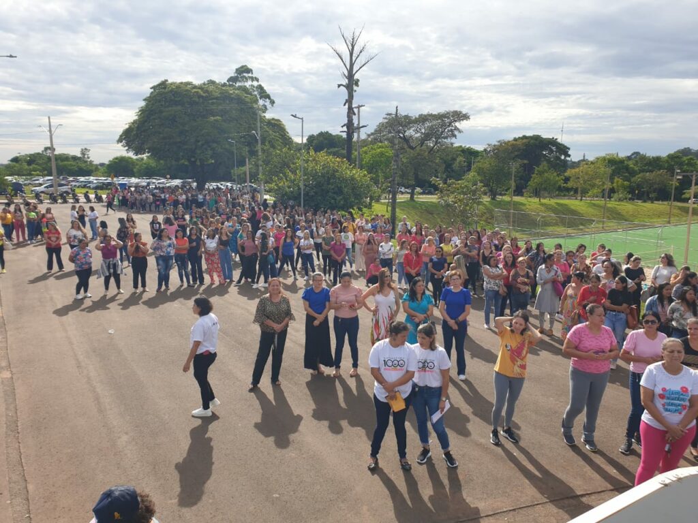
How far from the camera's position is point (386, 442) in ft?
19.6

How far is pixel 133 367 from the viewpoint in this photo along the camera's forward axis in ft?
27.0

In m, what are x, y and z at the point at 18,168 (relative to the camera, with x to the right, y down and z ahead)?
(-48.09, -13.55, 70.94)

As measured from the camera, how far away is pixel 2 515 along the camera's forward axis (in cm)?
466

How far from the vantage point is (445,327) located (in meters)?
7.73

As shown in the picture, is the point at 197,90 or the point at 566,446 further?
the point at 197,90

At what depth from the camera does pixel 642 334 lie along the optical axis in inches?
229

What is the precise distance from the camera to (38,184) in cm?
6012

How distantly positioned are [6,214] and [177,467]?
1873 cm

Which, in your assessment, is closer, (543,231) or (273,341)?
(273,341)

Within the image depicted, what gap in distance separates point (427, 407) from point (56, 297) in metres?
11.0

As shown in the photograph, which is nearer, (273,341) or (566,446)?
(566,446)

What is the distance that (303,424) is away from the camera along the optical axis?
252 inches

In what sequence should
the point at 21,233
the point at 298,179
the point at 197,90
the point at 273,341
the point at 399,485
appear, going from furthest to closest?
the point at 197,90 > the point at 298,179 > the point at 21,233 > the point at 273,341 > the point at 399,485

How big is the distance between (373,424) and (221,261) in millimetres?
9356

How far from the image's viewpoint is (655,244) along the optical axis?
30312mm

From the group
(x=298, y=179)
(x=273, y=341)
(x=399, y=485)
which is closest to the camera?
(x=399, y=485)

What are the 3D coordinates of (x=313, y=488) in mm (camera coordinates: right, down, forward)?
(-374, 2375, 5090)

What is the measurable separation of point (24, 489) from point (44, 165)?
89.3 meters

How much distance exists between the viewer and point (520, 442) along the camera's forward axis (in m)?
5.98

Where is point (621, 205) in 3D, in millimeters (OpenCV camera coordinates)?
(30595, -6302, 54594)

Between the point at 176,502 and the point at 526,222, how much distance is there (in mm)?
43442

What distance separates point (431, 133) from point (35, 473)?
56455 mm
